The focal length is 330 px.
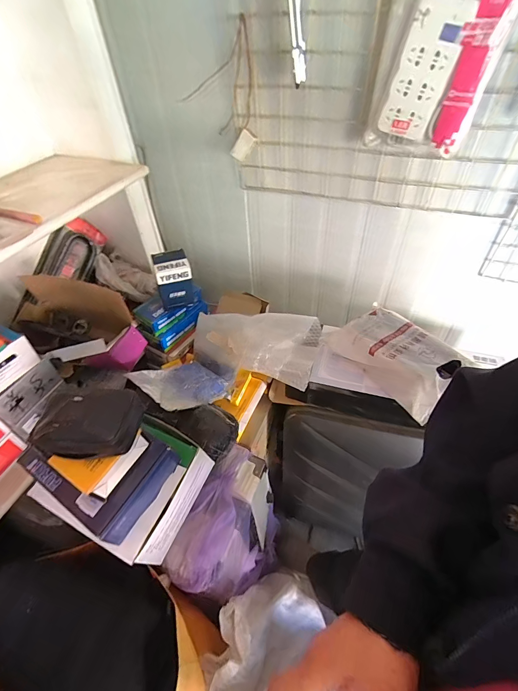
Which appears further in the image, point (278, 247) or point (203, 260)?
point (203, 260)

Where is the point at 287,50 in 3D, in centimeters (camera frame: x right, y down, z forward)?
(4.8, -50.4, 56.9)

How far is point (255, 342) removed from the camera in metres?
0.773

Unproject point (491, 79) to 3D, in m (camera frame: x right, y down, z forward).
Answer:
(0.316, -0.362, 0.453)

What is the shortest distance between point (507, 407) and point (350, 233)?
0.628m

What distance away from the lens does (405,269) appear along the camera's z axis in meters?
0.822

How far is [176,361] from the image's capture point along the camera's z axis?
0.860 metres

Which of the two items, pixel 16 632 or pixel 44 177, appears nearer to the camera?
pixel 16 632

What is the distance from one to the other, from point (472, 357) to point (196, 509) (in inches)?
26.46

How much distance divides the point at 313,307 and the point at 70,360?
66.5cm

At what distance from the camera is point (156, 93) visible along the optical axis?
2.381 ft

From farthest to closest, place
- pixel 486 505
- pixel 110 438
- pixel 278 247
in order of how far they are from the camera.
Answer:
pixel 278 247, pixel 110 438, pixel 486 505

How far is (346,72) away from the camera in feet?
1.831

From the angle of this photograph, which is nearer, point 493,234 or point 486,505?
point 486,505

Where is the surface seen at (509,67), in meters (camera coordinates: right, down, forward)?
(0.326, -0.362, 0.434)

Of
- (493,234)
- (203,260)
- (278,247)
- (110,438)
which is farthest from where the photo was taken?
(203,260)

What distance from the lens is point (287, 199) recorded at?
0.815 metres

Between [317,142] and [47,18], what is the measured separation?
520 mm

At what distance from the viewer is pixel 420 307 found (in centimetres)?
87.2

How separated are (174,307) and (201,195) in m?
0.313

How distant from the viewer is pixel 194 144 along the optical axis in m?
0.780

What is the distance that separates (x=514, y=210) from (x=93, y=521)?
0.861 metres

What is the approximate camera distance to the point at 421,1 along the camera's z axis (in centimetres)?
38.7
